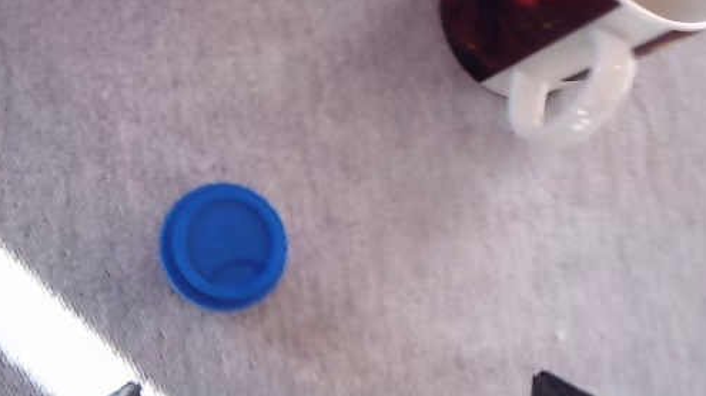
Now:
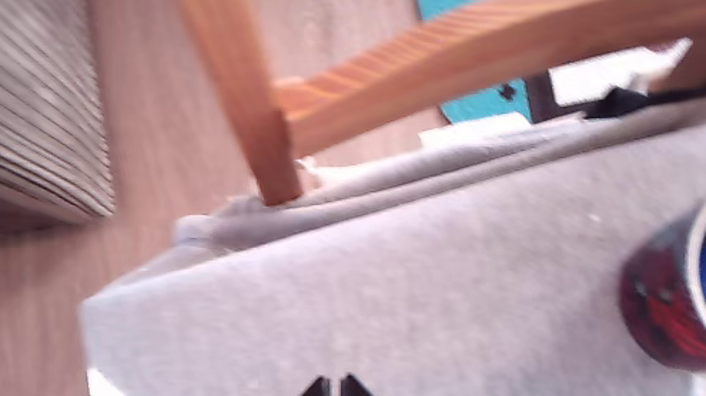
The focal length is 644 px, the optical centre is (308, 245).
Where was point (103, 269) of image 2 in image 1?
out of view
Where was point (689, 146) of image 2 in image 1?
out of view
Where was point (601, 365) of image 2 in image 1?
[414, 68]
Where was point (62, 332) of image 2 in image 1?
out of view
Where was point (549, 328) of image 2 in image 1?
[364, 15]
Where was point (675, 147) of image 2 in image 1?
out of view
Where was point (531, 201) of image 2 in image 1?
out of view
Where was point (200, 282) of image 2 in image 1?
out of view
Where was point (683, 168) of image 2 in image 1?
out of view
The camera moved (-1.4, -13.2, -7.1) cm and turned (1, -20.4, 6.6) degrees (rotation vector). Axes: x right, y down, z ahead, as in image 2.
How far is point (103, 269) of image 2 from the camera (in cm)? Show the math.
Same point in image 1: out of view, so can't triangulate
Depth by eye ≈ 90.9 cm
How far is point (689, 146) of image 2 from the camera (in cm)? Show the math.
Same point in image 1: out of view, so can't triangulate
Depth by eye ≈ 31.4 cm
